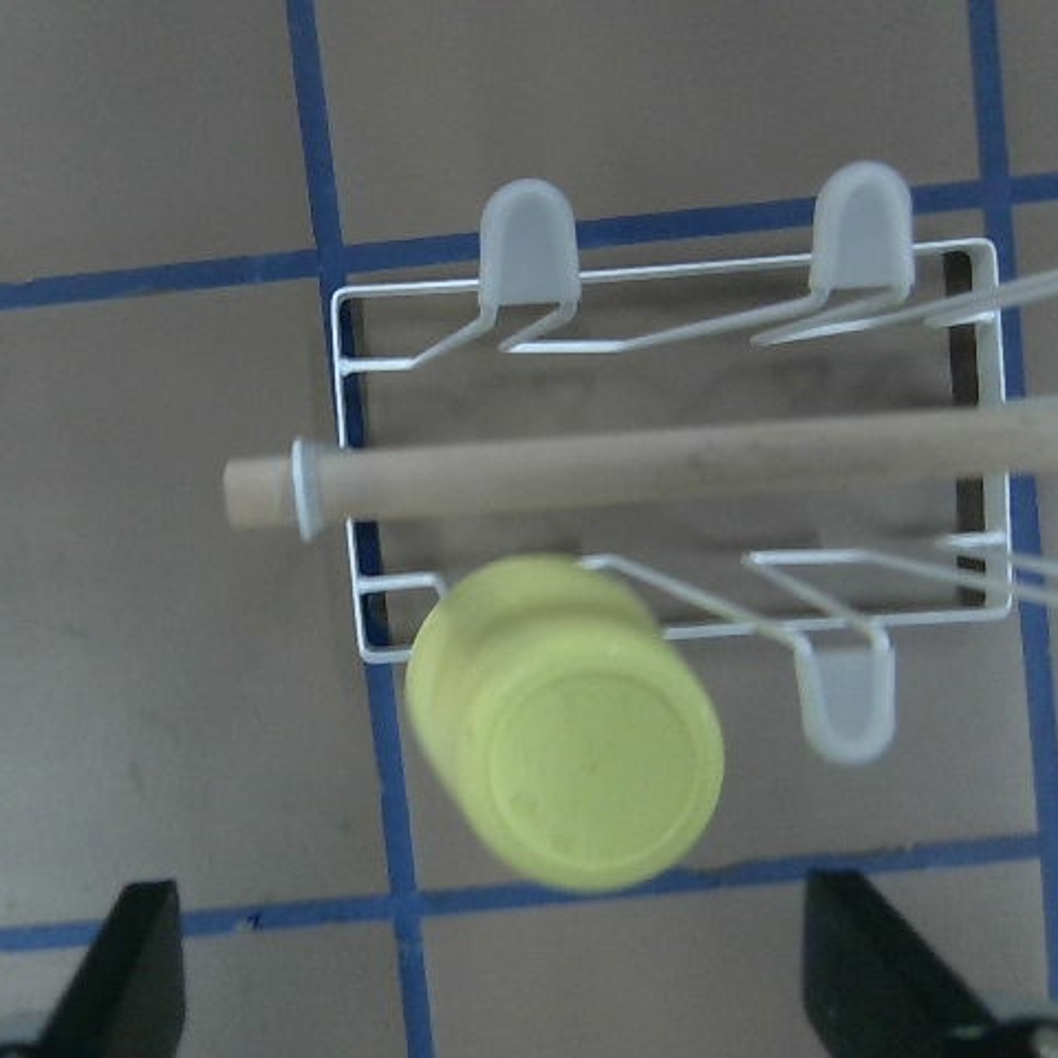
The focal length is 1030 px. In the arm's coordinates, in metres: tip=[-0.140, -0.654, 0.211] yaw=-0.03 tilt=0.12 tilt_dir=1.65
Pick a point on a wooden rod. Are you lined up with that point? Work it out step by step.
Wooden rod: at (646, 463)
Going straight down, the gripper lands at: (471, 803)
Offset right in the picture ≈ 0.033 m
Offset up in the picture ≈ 0.069 m
Picture right, in the arm's axes = (cos(yaw), sin(yaw)) = (cos(-0.03), sin(-0.03)) = (1.000, -0.030)
Picture up, in the arm's axes = (-sin(yaw), cos(yaw)) = (0.030, 1.000)
Move = offset right · picture right + offset up · picture up = 0.033 · (1.000, -0.030) + 0.069 · (0.030, 1.000) = (0.035, 0.068) m
Target = tip + move = (-0.140, -0.654) + (0.035, 0.068) = (-0.105, -0.586) m
Distance to move = √(0.035² + 0.068²) = 0.076 m
Lined up (within 0.02 m)? 0.076 ≥ 0.02, so no
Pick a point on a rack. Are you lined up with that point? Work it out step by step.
Rack: at (668, 276)
Going straight down, the gripper lands at: (471, 803)
Offset right in the picture ≈ 0.079 m
Offset up in the picture ≈ 0.146 m
Picture right, in the arm's axes = (cos(yaw), sin(yaw)) = (cos(-0.03), sin(-0.03)) = (1.000, -0.030)
Picture up, in the arm's axes = (-sin(yaw), cos(yaw)) = (0.030, 1.000)
Move = offset right · picture right + offset up · picture up = 0.079 · (1.000, -0.030) + 0.146 · (0.030, 1.000) = (0.083, 0.144) m
Target = tip + move = (-0.140, -0.654) + (0.083, 0.144) = (-0.057, -0.510) m
Distance to move = √(0.083² + 0.144²) = 0.166 m
Lined up (within 0.02 m)? 0.166 ≥ 0.02, so no
